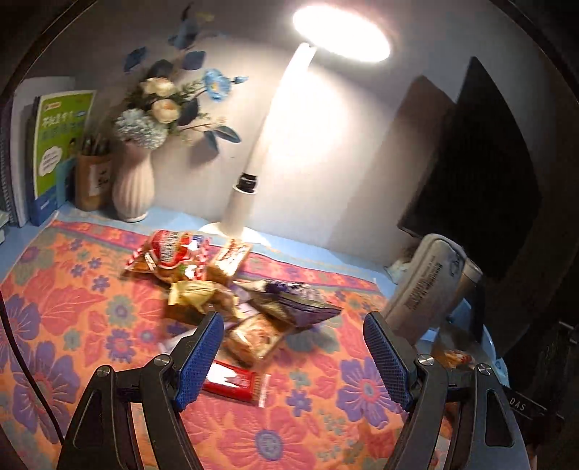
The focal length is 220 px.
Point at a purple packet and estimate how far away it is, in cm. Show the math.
Pixel: (290, 300)
Opposite edges: (277, 319), (295, 282)
Size in the image = sqrt((295 - 277)^2 + (319 - 282)^2) = 41 px
Physical size ≈ 4.9 cm
Depth = focal length * physical size / size in the image = 220 * 4.9 / 41 = 26.3 cm
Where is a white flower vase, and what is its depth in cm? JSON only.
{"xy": [134, 184], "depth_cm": 32.2}
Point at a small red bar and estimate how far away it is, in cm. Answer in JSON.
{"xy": [235, 381], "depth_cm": 20.2}
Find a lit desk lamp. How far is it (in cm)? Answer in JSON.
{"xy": [253, 163], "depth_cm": 37.2}
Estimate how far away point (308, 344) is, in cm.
30.0
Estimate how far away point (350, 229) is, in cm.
57.7
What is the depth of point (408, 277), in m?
0.33
